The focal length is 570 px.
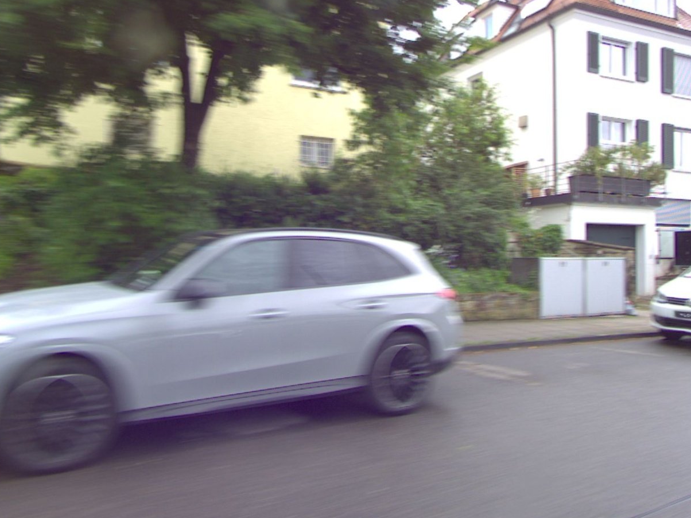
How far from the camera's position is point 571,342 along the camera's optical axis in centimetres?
891

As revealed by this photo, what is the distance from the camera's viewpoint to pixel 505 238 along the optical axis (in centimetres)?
1401

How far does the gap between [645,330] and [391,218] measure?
5.25 metres

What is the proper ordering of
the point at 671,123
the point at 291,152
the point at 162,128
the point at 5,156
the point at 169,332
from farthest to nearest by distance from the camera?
the point at 671,123 → the point at 291,152 → the point at 162,128 → the point at 5,156 → the point at 169,332

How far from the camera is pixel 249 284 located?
4.47m

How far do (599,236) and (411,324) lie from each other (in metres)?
14.6

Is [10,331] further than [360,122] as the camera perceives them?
No

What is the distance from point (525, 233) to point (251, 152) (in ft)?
25.5

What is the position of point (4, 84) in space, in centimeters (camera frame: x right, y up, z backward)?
(-425, 209, -682)

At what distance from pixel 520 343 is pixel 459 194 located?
15.3ft

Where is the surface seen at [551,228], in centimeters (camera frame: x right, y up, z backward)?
(513, 74, -1443)

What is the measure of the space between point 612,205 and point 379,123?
9.77 meters

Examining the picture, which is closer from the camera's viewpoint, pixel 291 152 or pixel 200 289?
pixel 200 289

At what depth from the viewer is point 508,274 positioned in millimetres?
12773

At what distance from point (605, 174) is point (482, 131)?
14.5 feet

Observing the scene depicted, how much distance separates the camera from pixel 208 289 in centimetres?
426

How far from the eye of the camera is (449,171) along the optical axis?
1511 centimetres

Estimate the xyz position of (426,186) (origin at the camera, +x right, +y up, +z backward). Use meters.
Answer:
(2.07, 1.80, -14.62)

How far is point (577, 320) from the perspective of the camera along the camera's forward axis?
35.2 feet

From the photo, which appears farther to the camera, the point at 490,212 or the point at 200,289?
the point at 490,212

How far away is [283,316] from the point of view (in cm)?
453

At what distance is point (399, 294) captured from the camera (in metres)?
5.16

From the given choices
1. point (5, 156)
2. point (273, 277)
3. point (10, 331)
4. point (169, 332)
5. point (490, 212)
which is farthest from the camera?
point (490, 212)
